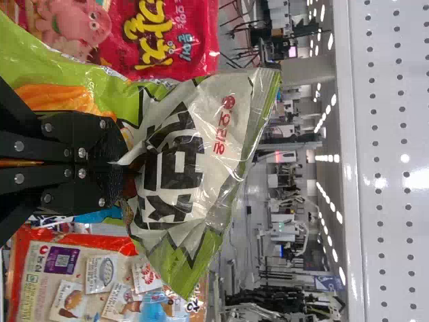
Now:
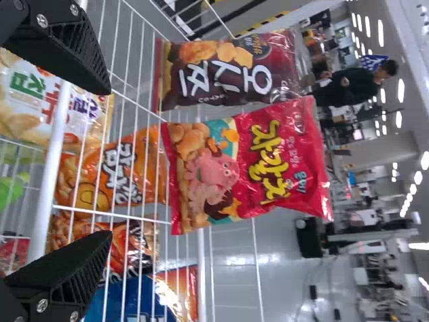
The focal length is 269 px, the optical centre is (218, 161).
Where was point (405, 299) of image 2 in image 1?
[302, 197]
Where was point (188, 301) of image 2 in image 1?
hidden
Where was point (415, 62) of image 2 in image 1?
out of view
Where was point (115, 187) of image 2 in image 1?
out of view
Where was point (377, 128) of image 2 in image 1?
[311, 48]
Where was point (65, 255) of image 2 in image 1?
on the gripper
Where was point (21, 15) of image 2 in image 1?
out of view
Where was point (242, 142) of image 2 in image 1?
out of view
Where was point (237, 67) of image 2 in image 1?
out of view
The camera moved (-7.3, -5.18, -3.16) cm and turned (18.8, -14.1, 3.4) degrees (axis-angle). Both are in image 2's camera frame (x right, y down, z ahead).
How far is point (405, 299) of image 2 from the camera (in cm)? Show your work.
Match in image 1: (302, 197)
Lens distortion: small
Without the rotation = (302, 197) rotated by (-18.8, 14.1, -3.4) degrees = (404, 298)
Parallax in x = 404 - 405 = -1 px, too small to triangulate
Depth ≈ 513.0 cm
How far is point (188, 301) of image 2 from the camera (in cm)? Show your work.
Match in image 1: hidden, so can't triangulate
Depth ≈ 40.2 cm
